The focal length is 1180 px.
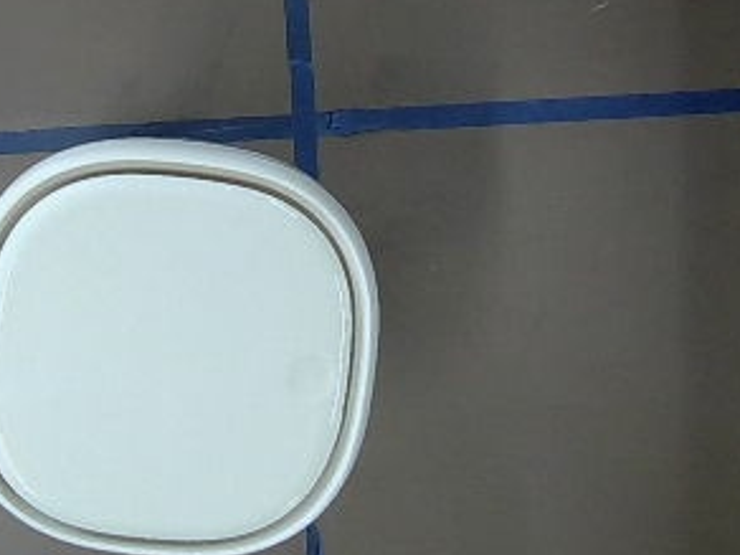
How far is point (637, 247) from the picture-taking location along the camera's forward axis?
52.4cm

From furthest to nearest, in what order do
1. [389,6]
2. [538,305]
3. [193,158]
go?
[538,305]
[389,6]
[193,158]

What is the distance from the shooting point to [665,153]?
0.52 m

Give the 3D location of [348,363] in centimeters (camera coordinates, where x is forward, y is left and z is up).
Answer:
(37.3, 0.7, -2.7)

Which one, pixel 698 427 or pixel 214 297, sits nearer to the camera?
pixel 214 297

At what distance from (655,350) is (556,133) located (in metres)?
0.10

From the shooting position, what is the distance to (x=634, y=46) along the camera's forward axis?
1.668 feet

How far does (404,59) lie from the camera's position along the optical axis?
1.625 ft

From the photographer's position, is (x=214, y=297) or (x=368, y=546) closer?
(x=214, y=297)

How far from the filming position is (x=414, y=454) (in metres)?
0.53

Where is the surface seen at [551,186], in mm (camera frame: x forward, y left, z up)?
(514, -76, 39)

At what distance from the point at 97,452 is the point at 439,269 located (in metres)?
0.20

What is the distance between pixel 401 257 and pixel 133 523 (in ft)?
0.61

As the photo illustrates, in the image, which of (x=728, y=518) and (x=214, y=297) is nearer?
(x=214, y=297)

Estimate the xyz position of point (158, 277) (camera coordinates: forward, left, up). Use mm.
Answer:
(361, 65, 0)

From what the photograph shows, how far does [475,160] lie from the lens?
19.98 inches

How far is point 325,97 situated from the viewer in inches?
19.43

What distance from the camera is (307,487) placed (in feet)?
1.24

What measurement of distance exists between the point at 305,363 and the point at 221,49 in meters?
0.17

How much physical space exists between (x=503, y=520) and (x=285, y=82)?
0.707ft

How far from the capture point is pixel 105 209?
354 millimetres

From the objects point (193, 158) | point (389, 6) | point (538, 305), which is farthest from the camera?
point (538, 305)

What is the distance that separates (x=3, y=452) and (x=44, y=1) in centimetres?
20.1
